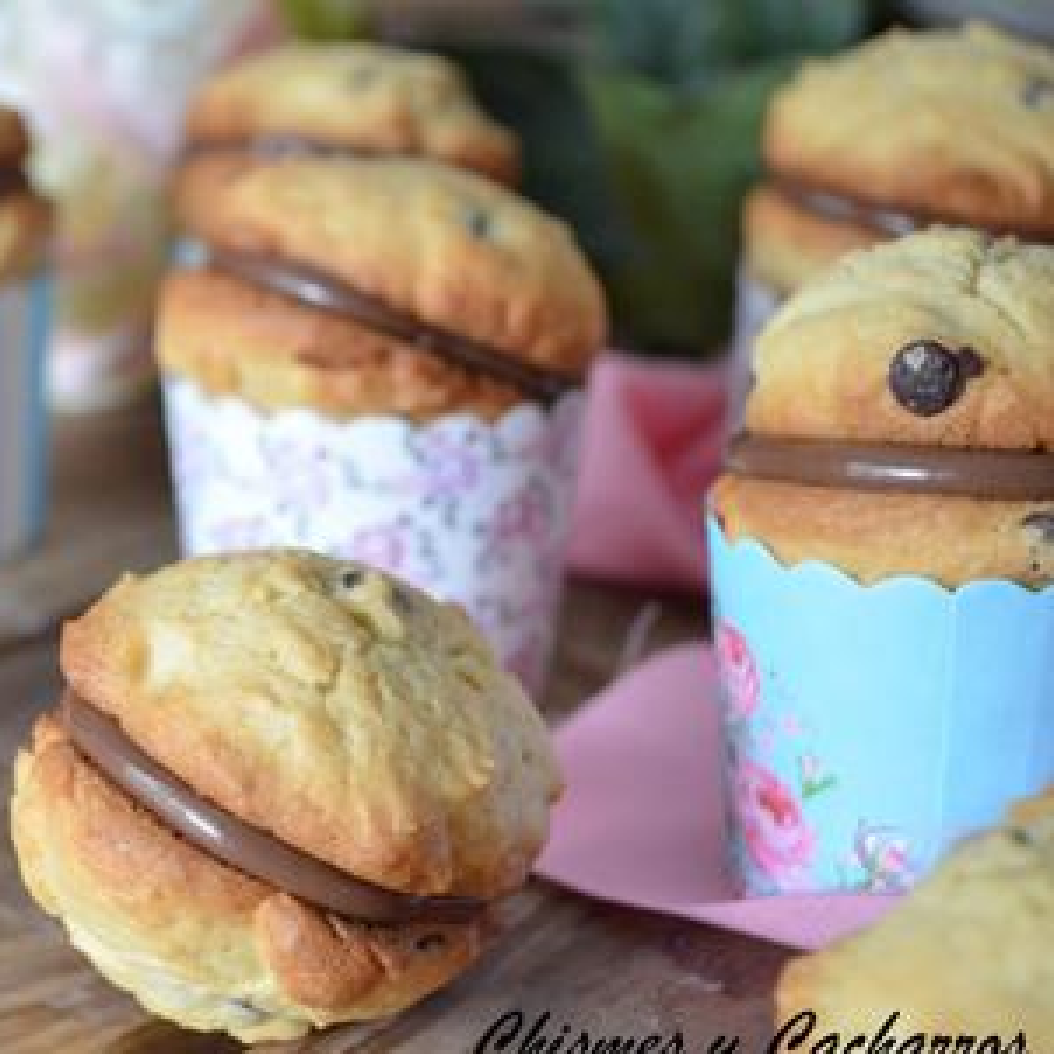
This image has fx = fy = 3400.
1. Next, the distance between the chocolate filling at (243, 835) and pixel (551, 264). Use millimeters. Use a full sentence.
The estimated distance from pixel (551, 264) to the chocolate filling at (243, 835) is 126 mm.
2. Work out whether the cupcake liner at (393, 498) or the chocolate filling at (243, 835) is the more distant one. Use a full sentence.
Comparing the chocolate filling at (243, 835) and the cupcake liner at (393, 498), the more distant object is the cupcake liner.
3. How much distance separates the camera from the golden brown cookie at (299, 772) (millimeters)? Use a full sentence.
The distance between the lens and the golden brown cookie at (299, 772) is 415 mm.
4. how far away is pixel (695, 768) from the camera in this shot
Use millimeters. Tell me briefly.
Pixel (695, 768) lies at roughly 504 mm from the camera.
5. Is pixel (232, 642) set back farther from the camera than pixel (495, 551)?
nope
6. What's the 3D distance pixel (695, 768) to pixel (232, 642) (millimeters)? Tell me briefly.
The distance separating pixel (695, 768) and pixel (232, 642) is roughly 107 mm.
